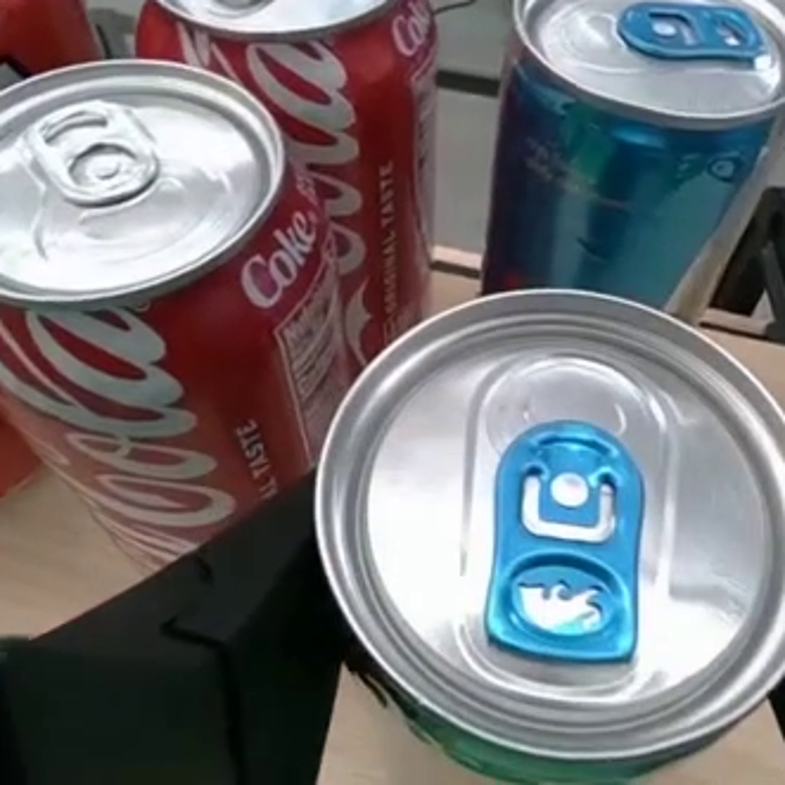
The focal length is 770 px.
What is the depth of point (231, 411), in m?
0.124
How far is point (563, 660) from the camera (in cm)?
7.1
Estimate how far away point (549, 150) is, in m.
0.131
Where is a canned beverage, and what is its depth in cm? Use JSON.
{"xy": [570, 522], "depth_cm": 7.9}
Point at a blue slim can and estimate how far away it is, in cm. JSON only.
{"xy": [655, 124], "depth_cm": 11.8}
